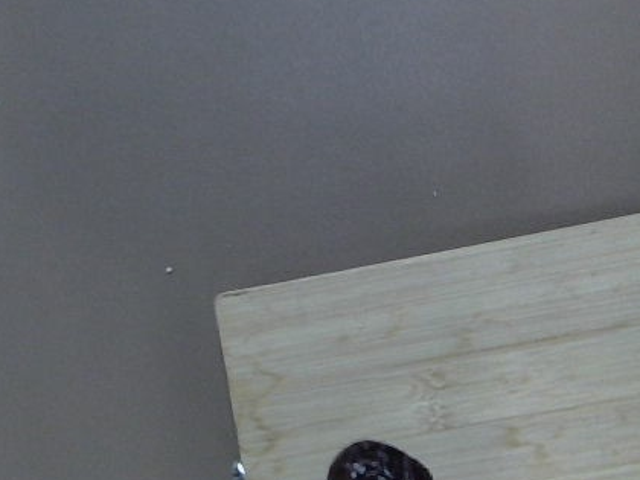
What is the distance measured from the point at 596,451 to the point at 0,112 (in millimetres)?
270

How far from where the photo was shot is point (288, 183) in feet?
0.940

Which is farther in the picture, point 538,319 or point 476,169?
point 476,169

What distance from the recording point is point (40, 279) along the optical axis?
28.6 cm

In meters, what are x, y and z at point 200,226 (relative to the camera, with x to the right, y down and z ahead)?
(-0.049, -0.006, 0.286)

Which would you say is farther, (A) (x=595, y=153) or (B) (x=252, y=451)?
(A) (x=595, y=153)

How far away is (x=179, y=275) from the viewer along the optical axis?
0.930 feet

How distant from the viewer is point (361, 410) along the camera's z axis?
255 mm

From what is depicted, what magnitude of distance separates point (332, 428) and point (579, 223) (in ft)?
0.410

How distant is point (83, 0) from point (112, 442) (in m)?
0.185

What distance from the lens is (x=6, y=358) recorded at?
28.2 cm

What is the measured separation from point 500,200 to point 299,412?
11.4 cm

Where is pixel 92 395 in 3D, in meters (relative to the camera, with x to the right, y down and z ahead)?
(-0.091, 0.062, 0.279)

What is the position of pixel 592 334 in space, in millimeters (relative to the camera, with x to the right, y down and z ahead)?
(98, 34, 255)

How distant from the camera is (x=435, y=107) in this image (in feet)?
0.943

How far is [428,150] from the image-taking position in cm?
28.5

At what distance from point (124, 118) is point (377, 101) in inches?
4.14

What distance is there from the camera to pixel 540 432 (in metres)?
0.251

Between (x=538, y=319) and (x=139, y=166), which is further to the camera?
(x=139, y=166)

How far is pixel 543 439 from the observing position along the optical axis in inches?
9.86

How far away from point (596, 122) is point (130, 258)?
0.195 m
